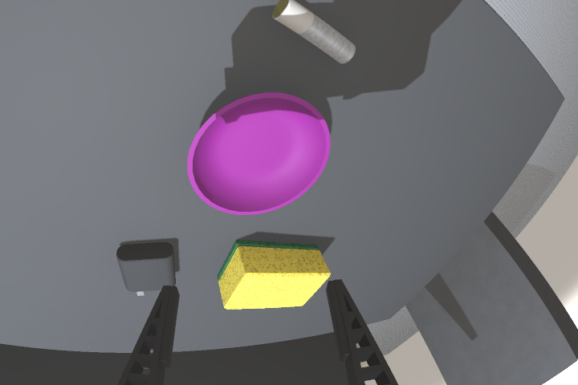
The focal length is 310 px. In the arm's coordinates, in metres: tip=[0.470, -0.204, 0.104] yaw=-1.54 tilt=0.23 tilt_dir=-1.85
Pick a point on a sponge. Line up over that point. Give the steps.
Sponge: at (270, 274)
Where the gripper would land: (212, 148)
Gap right in the image: about 0.031 m
Gap up in the image: about -0.105 m
Image right, in the arm's axes = (cos(yaw), sin(yaw)) = (cos(-1.54), sin(-1.54)) = (0.031, -1.000)
Image up, in the arm's axes = (-sin(yaw), cos(yaw)) = (1.000, 0.031)
Move = gap right * image right + gap up * image up = 0.031 * (0.031, -1.000) + (-0.105) * (1.000, 0.031) = (-0.104, -0.034) m
Goal = tip + move = (0.470, -0.204) + (-0.104, -0.034) = (0.366, -0.238) m
Distance to move = sqrt((-0.104)^2 + (-0.034)^2) = 0.109 m
Already lined up (within 0.02 m)? 0.109 >= 0.02, so no
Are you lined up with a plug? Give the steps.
Plug: at (147, 266)
Where the gripper would land: (212, 148)
Gap right in the image: about -0.063 m
Gap up in the image: about -0.087 m
Image right, in the arm's axes = (cos(yaw), sin(yaw)) = (cos(-1.54), sin(-1.54)) = (0.031, -1.000)
Image up, in the arm's axes = (-sin(yaw), cos(yaw)) = (1.000, 0.031)
Move = gap right * image right + gap up * image up = -0.063 * (0.031, -1.000) + (-0.087) * (1.000, 0.031) = (-0.089, 0.060) m
Goal = tip + move = (0.470, -0.204) + (-0.089, 0.060) = (0.381, -0.144) m
Distance to move = sqrt((-0.089)^2 + 0.060^2) = 0.107 m
Lined up (within 0.02 m)? 0.107 >= 0.02, so no
